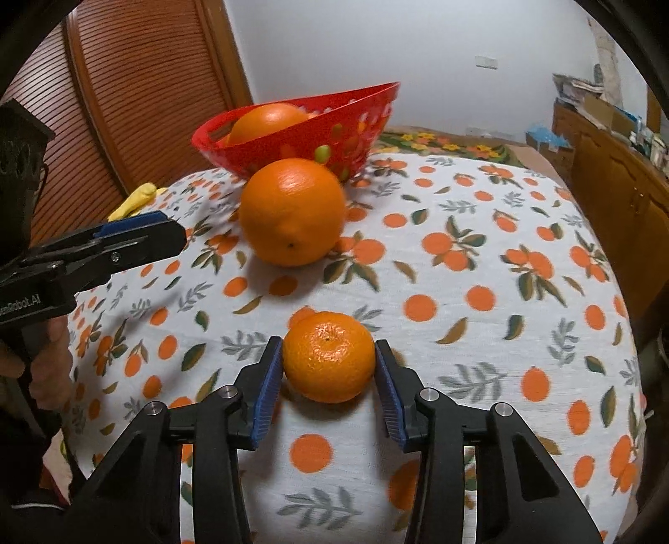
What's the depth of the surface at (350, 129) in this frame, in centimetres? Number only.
18.8

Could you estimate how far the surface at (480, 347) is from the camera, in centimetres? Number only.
12.4

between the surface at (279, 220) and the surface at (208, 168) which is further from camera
surface at (208, 168)

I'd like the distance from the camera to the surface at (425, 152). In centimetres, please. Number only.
94.8

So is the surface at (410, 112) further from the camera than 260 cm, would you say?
no

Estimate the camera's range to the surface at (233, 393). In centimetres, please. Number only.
7.6

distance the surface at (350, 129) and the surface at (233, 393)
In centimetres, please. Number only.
20.3

